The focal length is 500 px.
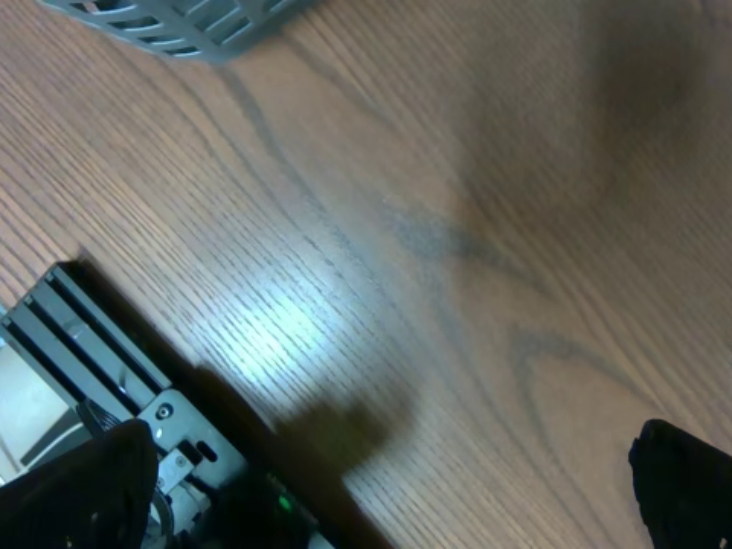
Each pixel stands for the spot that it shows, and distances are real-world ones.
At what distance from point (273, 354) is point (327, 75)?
0.182 metres

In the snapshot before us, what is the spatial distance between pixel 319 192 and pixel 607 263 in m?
0.187

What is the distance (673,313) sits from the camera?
0.988 feet

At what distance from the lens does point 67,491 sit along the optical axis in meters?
0.073

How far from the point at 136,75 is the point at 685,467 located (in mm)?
357

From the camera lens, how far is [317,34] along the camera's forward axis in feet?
1.024

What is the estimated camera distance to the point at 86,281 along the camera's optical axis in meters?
0.338

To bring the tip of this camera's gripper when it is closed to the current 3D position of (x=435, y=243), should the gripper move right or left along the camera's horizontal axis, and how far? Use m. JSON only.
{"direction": "right", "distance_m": 0.041}

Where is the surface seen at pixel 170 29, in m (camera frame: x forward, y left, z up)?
(0.243, 0.094, 0.118)

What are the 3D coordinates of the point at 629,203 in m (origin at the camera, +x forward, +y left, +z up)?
(0.300, -0.164, 0.044)

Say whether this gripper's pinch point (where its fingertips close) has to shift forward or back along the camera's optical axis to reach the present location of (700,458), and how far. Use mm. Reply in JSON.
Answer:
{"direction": "back", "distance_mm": 22}

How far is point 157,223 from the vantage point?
0.331 m

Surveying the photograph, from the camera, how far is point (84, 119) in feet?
1.087

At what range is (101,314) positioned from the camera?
319mm

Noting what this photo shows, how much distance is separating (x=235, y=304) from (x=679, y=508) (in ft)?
0.940

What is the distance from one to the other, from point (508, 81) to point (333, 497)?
292mm

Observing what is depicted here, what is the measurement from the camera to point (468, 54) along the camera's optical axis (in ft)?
0.996

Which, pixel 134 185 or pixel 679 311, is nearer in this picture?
pixel 679 311

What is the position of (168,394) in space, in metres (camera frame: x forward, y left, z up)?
(0.307, 0.120, -0.073)

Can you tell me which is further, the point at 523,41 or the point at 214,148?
the point at 214,148

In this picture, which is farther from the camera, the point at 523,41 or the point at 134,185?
the point at 134,185

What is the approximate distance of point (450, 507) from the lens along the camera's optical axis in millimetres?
324

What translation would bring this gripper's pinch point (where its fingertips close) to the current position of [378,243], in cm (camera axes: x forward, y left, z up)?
(22.2, -0.5, 5.4)

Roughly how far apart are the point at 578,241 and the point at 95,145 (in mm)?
318

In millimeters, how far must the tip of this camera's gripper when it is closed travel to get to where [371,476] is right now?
254
